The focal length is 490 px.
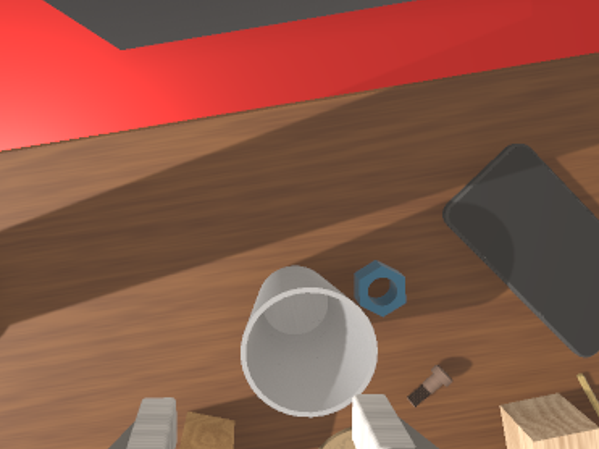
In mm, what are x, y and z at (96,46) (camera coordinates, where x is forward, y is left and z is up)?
(1065, 470, 412)

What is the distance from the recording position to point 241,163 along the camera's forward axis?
344 millimetres

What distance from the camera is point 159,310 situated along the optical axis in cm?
35.7

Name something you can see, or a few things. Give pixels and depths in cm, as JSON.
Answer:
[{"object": "cup", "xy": [307, 344], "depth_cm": 35.3}, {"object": "nut", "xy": [388, 297], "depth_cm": 36.5}, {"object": "bolt", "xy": [430, 385], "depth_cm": 37.7}, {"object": "cube", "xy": [554, 446], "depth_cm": 35.8}, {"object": "phone", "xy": [551, 251], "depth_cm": 37.1}]

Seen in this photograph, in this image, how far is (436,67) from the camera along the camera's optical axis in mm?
1160

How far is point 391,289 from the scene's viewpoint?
1.206ft

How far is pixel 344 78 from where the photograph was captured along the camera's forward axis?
1141 mm

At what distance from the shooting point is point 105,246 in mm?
344

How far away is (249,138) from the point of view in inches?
13.41

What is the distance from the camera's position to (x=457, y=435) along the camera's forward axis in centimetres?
40.0
